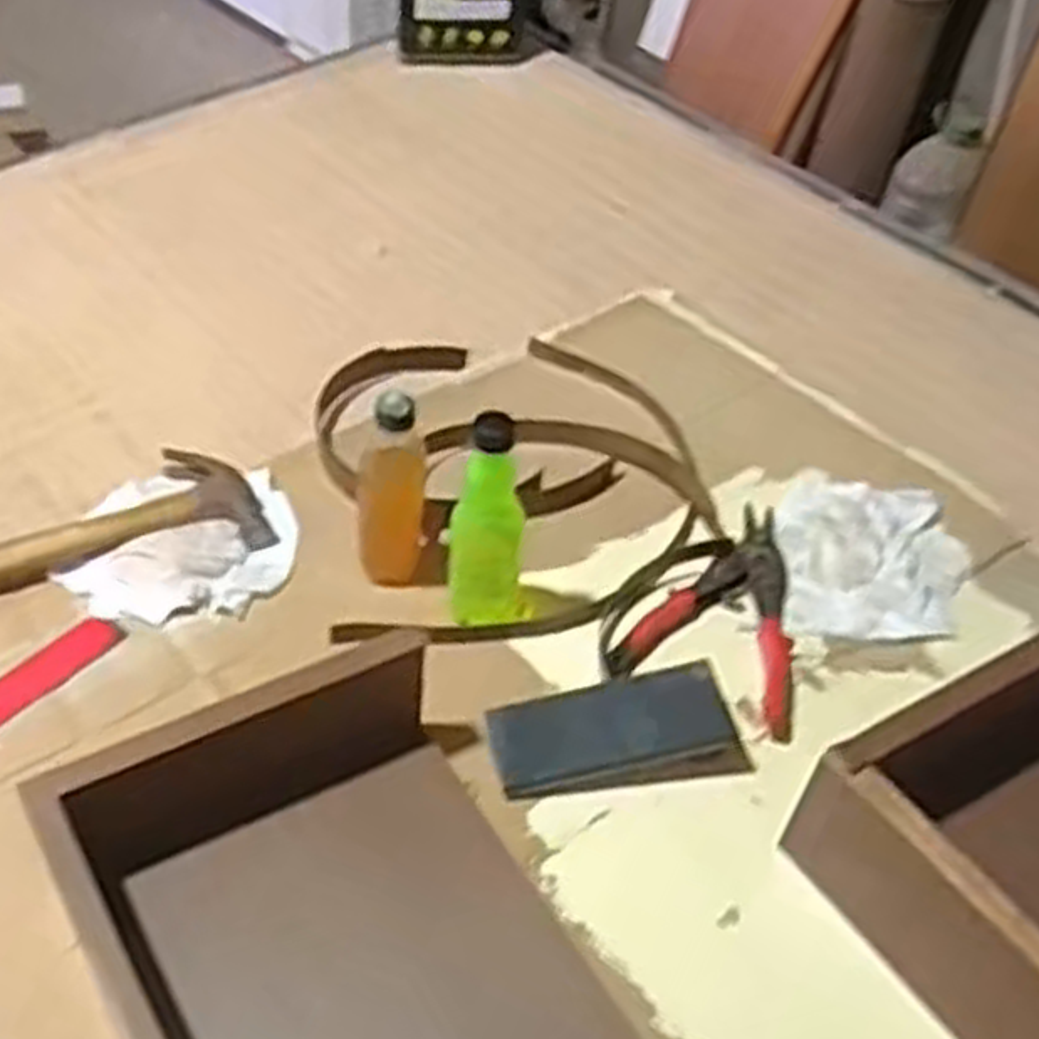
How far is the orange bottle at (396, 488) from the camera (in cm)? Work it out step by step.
Opposite edges: (398, 389), (384, 587)
Actual size ≈ 15.8 cm
Apparent size = √((398 - 384)² + (587 - 389)²) = 198 px
Focal length ≈ 1230 px
Depth = focal length × actual size / apparent size = 1230 × 15.8 / 198 = 98.2 cm
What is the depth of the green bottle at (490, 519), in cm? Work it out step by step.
Opposite edges: (492, 411), (482, 626)
Actual size ≈ 16.3 cm
Apparent size = √((492 - 482)² + (626 - 411)²) = 215 px
Depth = focal length × actual size / apparent size = 1230 × 16.3 / 215 = 93.3 cm
